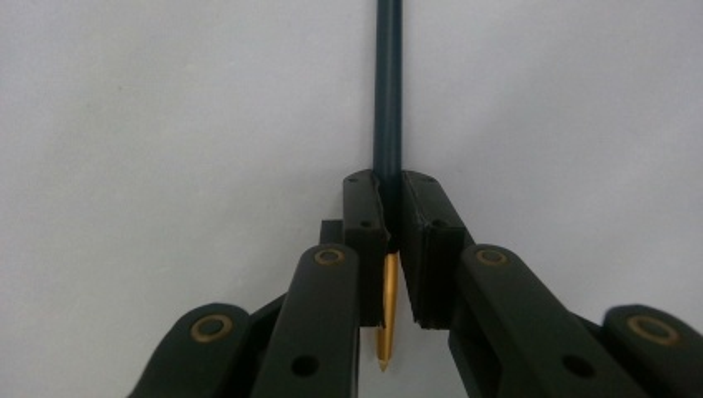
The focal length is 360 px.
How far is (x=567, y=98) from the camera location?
106 millimetres

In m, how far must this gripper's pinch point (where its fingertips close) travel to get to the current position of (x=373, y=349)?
0.046

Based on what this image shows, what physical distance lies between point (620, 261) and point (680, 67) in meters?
0.061

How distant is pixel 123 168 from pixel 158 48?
0.117ft

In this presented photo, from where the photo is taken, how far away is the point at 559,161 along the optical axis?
0.359 feet

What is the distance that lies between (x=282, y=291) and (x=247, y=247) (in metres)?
0.018

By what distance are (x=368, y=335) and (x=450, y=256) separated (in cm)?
5.2

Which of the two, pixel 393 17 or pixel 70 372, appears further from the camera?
pixel 70 372

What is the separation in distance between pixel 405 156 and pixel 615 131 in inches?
2.56

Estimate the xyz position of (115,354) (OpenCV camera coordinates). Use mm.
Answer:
(-77, 50, 116)

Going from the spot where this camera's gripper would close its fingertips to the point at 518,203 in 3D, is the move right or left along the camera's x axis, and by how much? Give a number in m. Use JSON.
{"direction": "right", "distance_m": 0.042}

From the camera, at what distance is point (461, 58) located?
0.103 meters

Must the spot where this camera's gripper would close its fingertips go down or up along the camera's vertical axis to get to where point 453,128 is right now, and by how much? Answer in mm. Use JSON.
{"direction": "up", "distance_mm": 23}

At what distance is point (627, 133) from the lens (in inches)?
4.28

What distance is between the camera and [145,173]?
105mm

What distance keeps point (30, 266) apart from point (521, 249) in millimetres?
153

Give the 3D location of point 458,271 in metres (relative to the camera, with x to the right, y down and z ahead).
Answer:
(0.021, 0.014, 0.072)

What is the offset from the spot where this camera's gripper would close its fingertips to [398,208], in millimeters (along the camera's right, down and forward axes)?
(2, 0, -20)

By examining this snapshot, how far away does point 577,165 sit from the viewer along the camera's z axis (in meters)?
0.110

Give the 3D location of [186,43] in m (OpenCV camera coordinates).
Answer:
(-0.046, -0.043, 0.099)

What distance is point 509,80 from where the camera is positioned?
10.4 cm

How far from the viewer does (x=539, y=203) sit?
0.367ft

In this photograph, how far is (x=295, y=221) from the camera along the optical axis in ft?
0.360
